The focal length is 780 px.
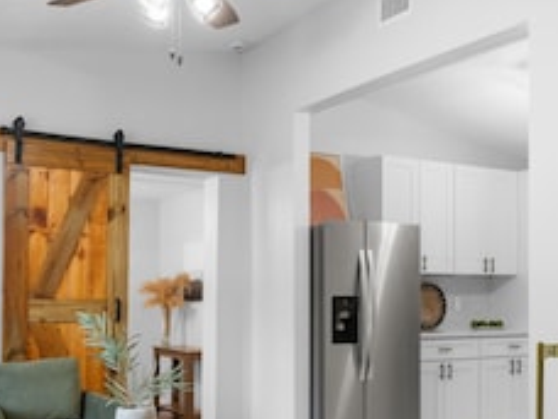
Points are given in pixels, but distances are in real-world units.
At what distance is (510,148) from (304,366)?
10.4 feet

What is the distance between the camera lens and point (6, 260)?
5091mm

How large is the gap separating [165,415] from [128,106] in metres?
3.40

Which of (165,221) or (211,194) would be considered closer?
(211,194)

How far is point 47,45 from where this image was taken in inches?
206

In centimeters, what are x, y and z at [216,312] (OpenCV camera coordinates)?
(-46, 77, 573)

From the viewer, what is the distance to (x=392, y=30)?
14.9 ft

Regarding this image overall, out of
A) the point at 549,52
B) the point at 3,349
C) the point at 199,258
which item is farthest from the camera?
the point at 199,258

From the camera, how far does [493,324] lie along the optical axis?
6.73 metres

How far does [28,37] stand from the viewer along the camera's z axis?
5.04 m

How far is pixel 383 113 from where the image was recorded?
6743 mm

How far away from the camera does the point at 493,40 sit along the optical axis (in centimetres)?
391

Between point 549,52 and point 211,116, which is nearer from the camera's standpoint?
point 549,52

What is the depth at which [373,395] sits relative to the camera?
5.38 m

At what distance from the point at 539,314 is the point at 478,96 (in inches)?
132

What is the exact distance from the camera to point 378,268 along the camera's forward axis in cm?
551

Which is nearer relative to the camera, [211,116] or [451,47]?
[451,47]

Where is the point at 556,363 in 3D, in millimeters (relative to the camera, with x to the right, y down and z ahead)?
(1211, 675, 3316)

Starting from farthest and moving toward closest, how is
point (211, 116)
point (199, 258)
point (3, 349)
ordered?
point (199, 258)
point (211, 116)
point (3, 349)

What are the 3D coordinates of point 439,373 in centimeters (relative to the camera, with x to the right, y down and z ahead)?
(126, 130, 600)

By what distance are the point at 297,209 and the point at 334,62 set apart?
1.01 metres

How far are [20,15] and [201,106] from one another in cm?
157

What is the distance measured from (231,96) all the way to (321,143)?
2.83 ft
